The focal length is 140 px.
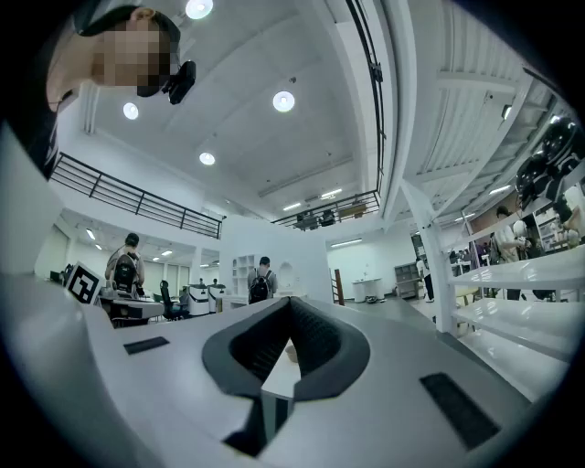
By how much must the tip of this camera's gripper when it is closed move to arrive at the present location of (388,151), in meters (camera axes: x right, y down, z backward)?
(1.546, -1.339, -1.661)

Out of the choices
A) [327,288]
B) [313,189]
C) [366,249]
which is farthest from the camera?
[313,189]

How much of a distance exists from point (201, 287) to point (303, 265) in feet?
9.796

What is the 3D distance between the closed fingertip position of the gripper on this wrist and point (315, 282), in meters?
3.222

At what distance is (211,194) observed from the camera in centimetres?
563.5

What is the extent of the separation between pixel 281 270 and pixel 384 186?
3.207 metres

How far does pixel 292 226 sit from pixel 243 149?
381.1 cm

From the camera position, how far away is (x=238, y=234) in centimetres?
457.3

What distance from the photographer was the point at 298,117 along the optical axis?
3.928 meters

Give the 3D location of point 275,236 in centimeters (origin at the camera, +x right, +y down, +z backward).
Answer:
(-50.5, 14.6, -393.2)

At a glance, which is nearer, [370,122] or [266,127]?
[370,122]

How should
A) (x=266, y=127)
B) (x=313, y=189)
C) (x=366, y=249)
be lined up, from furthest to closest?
(x=313, y=189)
(x=366, y=249)
(x=266, y=127)

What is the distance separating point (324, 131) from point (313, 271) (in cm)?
499.2

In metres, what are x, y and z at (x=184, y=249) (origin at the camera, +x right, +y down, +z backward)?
(-4.113, 0.711, -4.390)

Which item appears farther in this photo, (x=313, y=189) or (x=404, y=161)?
(x=313, y=189)

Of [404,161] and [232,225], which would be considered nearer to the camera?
[404,161]

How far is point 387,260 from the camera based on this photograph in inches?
178.83

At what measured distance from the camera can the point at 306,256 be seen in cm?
338.6

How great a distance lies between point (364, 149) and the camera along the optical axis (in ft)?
13.762

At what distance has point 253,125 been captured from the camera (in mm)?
4024

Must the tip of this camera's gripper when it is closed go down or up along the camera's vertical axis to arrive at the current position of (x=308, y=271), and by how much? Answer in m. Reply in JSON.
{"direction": "down", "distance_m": 0.911}

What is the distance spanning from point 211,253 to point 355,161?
7574 mm

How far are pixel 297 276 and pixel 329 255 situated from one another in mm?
2707

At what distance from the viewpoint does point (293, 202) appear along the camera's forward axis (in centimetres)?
865.6

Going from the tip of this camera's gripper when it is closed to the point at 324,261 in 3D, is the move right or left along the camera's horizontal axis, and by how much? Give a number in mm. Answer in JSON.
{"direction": "right", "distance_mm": 761}

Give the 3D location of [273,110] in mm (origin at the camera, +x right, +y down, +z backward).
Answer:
(-629, -3941, -3607)

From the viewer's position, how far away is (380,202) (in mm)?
3496
